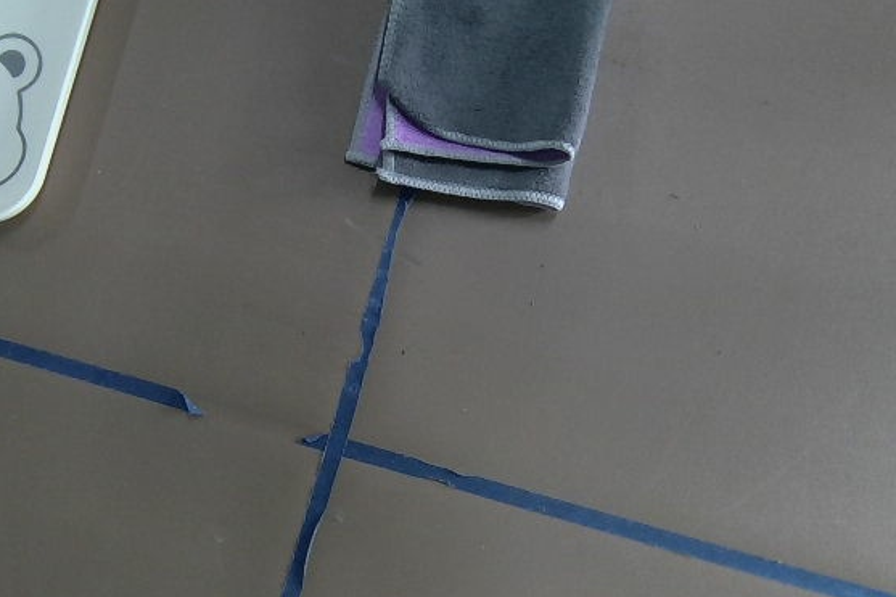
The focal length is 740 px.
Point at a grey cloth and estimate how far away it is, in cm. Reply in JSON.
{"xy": [486, 57], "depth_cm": 40.1}
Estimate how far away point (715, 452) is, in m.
0.392
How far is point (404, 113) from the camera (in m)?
0.399
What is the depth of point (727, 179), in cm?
40.5
